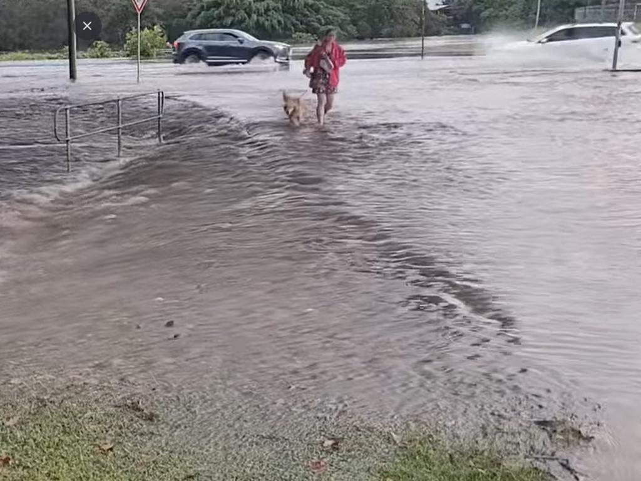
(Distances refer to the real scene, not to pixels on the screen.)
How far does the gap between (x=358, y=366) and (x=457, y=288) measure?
172cm

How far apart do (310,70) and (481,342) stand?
1011 centimetres

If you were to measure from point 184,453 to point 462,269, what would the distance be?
11.8 feet

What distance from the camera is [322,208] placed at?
30.8ft

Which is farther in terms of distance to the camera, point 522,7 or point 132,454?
point 522,7

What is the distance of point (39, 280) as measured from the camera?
23.9 ft

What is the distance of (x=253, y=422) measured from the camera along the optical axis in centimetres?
446

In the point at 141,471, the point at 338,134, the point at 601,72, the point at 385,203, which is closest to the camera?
the point at 141,471

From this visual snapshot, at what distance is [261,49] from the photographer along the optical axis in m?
34.6

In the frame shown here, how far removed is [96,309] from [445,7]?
59.8 metres

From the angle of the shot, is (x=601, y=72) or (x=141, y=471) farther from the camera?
(x=601, y=72)

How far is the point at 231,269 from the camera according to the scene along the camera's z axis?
24.0 feet

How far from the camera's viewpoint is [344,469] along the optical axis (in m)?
3.92

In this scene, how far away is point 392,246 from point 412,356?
8.64ft

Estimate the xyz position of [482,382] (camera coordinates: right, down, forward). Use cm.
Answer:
(92, 81, 491)

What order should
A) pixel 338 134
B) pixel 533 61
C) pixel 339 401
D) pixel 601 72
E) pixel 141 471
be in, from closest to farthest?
1. pixel 141 471
2. pixel 339 401
3. pixel 338 134
4. pixel 601 72
5. pixel 533 61

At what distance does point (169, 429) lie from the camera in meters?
4.37

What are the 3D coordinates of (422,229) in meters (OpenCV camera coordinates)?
(1.00, -0.11, 8.45)

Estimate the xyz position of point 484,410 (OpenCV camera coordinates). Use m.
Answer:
(0.87, 0.90, 4.57)

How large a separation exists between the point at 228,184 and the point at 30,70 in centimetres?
2376

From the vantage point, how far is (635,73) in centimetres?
2756

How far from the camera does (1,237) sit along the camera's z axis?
348 inches

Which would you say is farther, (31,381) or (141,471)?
(31,381)
